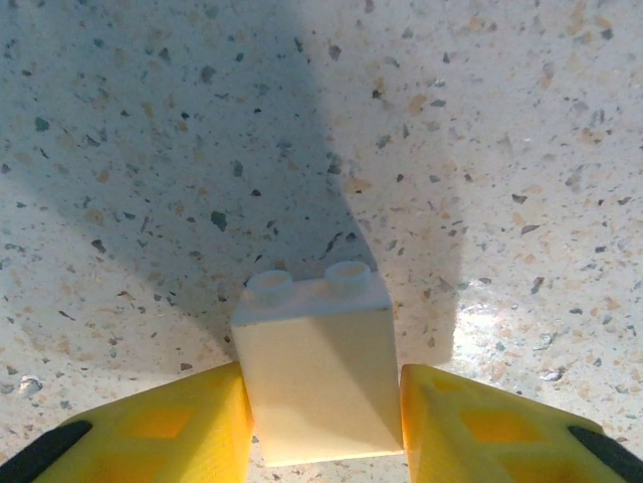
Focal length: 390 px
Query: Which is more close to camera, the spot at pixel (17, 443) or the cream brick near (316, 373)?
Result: the cream brick near (316, 373)
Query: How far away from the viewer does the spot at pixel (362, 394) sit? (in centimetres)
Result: about 8.1 cm
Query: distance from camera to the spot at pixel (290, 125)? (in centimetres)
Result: about 7.6 cm
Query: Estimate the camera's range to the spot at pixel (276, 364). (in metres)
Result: about 0.079 m
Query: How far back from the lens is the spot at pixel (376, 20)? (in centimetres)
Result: about 7.0 cm
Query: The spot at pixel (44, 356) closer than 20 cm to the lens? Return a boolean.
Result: true
